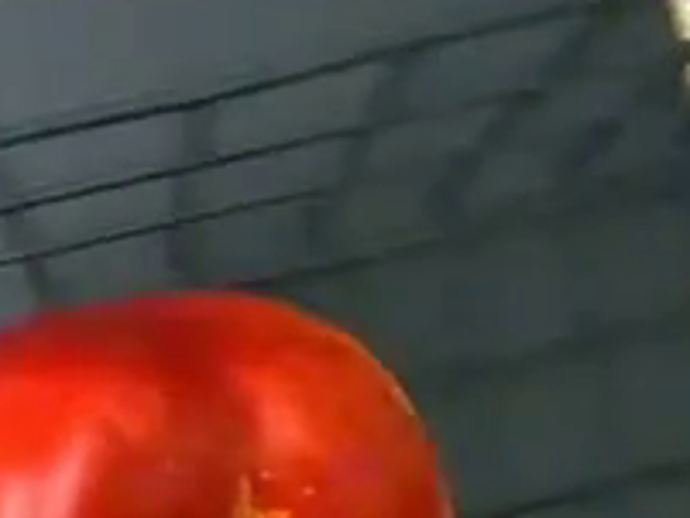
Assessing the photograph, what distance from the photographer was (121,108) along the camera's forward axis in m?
0.18

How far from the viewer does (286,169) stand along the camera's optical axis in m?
0.21

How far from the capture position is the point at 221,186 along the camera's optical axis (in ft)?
0.69

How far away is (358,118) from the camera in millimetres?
218

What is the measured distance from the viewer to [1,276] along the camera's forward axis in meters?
0.20

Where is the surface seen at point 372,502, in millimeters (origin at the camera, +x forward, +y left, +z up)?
(126, -3, -28)

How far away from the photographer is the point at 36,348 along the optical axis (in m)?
0.12

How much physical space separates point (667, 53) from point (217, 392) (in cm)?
14.5

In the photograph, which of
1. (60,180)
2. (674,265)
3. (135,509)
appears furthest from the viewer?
(674,265)

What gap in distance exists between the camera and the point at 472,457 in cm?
21.7

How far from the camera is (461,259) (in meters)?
0.22

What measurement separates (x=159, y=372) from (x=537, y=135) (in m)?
0.12

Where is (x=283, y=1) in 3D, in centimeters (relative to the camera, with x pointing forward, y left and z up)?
(21.6, 1.3, 4.7)

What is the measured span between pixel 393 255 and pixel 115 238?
53mm

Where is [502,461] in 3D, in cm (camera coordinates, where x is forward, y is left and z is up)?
(21.8, -3.0, -3.9)

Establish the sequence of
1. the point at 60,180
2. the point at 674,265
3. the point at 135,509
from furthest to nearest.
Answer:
the point at 674,265 → the point at 60,180 → the point at 135,509

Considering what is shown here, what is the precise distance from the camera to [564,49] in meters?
0.23

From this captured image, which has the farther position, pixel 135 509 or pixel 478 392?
pixel 478 392

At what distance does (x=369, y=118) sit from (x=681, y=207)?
6.4cm

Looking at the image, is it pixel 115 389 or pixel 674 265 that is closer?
pixel 115 389

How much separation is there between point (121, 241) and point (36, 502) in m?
0.10

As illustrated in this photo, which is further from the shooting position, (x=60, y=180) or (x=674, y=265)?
(x=674, y=265)

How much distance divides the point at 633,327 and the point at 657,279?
1.0cm
